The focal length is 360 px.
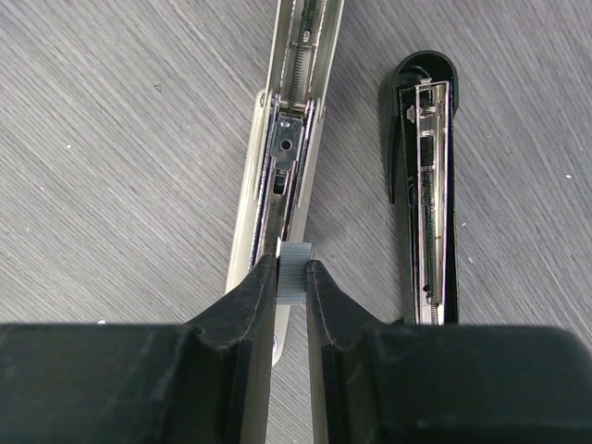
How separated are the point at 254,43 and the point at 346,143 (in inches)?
2.39

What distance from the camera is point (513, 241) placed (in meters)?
0.195

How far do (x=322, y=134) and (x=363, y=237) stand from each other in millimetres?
57

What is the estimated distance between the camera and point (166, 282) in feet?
0.631

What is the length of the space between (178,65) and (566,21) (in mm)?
175

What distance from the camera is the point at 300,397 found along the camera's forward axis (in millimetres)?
221

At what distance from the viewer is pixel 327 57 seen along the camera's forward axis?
138mm

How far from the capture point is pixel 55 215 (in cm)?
17.8

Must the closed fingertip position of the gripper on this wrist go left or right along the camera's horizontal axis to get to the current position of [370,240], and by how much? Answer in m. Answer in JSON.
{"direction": "right", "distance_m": 0.041}

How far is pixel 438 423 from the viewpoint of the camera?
2.9cm

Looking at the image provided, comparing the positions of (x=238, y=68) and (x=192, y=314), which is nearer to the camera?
(x=238, y=68)

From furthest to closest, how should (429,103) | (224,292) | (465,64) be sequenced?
(224,292), (465,64), (429,103)

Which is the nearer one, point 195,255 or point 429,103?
point 429,103

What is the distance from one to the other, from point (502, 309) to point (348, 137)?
136 mm

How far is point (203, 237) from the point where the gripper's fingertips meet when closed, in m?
0.059

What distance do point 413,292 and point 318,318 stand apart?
10.4cm

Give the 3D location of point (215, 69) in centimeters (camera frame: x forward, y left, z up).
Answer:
(16.1, 3.7, 6.8)

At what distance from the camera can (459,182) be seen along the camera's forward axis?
7.21 inches

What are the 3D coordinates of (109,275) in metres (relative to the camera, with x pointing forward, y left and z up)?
(0.189, 0.099, -0.028)

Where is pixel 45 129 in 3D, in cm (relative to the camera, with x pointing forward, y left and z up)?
(16.5, 11.6, 4.3)

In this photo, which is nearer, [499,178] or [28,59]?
[28,59]

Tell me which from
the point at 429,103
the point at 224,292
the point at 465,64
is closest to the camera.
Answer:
the point at 429,103

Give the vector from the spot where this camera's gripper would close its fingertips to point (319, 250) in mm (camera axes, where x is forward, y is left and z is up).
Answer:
(41, -14, 3)

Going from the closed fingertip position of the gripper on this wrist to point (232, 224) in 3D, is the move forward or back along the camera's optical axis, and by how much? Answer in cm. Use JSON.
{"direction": "forward", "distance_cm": 3.5}

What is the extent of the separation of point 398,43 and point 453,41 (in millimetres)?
25

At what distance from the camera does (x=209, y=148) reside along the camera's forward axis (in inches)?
6.75

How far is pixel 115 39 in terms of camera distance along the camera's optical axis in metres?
0.155
